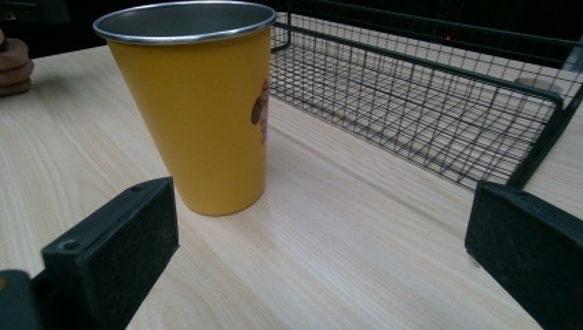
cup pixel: (195,110)
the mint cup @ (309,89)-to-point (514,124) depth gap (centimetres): can't see any mint cup
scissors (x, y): not visible
